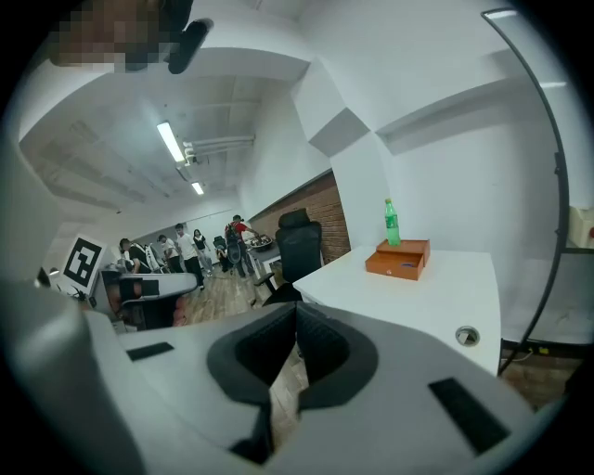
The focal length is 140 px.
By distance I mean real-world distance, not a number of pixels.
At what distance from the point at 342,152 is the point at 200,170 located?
3863 millimetres

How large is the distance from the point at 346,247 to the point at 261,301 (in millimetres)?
1472

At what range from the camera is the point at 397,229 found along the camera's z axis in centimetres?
60.7

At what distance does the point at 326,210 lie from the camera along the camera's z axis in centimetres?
151.3

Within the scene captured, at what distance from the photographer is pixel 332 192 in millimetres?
1350

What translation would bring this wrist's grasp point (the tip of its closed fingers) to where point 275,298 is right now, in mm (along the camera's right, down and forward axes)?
(-193, 510, 1062)

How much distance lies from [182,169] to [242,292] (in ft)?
9.535

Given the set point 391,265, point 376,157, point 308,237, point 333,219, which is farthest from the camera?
point 333,219

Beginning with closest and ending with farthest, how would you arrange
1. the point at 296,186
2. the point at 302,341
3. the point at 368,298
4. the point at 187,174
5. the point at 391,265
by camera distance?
the point at 302,341 → the point at 368,298 → the point at 391,265 → the point at 296,186 → the point at 187,174

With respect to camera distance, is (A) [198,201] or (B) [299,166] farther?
(A) [198,201]

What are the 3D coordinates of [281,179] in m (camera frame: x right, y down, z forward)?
(-0.227, -0.789, 1.899)

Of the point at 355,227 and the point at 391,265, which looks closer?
the point at 391,265

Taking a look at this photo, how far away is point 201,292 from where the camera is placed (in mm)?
2756

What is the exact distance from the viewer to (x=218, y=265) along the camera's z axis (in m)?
4.875

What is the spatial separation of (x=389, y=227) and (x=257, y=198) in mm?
3007

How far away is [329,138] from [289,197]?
1.334m

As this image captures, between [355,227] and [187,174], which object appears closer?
[355,227]

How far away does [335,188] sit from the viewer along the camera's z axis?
4.280 ft

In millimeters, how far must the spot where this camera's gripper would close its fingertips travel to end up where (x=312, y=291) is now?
531

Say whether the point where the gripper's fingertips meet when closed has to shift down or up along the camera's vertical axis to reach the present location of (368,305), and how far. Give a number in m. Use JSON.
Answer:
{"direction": "down", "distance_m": 0.183}

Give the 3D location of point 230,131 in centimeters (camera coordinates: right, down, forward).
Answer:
(-129.7, -200.9, 218.4)

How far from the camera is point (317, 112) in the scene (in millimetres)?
734

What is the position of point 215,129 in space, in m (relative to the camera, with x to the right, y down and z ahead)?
(-1.555, -2.007, 2.052)

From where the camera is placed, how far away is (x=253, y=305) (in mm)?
1874

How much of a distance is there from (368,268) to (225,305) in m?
2.347

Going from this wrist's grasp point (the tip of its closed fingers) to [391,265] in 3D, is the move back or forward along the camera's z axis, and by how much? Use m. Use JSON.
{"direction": "forward", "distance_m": 0.391}

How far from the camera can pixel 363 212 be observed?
904mm
